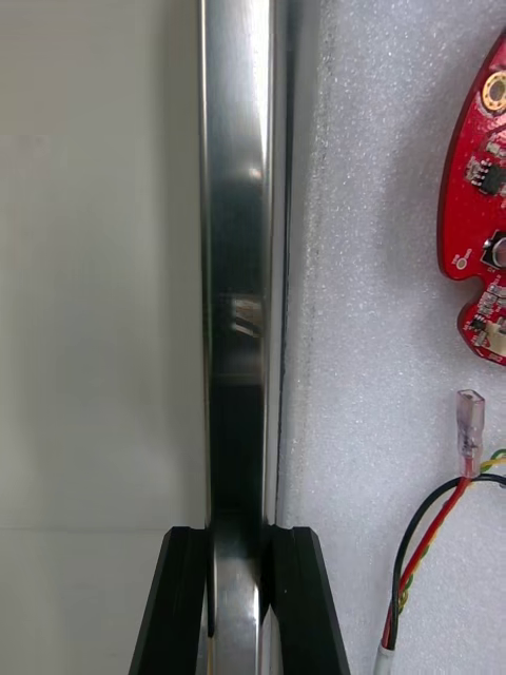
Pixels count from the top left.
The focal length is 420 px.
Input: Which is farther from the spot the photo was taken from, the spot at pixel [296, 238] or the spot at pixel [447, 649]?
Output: the spot at pixel [447, 649]
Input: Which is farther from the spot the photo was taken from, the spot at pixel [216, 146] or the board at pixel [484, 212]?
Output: the board at pixel [484, 212]
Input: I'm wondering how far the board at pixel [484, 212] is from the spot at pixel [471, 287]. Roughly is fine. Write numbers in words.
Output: two centimetres
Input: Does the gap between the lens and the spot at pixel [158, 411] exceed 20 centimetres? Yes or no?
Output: no
